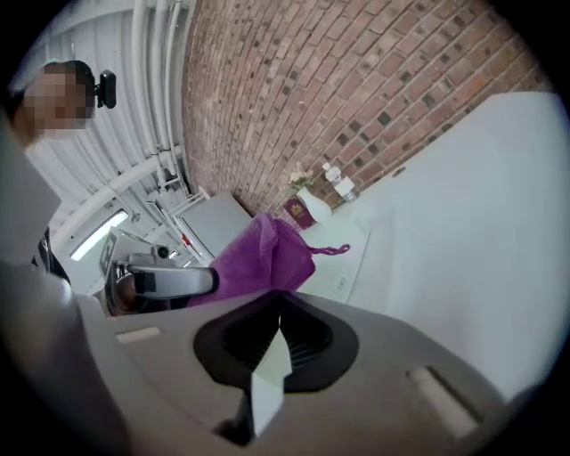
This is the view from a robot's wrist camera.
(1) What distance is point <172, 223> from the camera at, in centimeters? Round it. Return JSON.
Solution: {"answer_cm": 138}
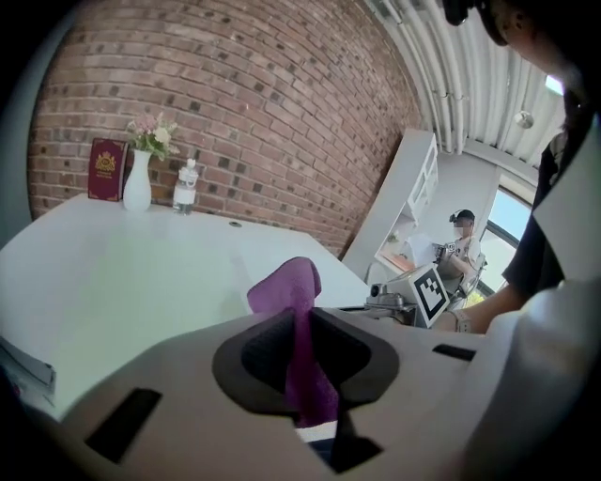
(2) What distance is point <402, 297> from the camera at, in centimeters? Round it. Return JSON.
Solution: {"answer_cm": 15}
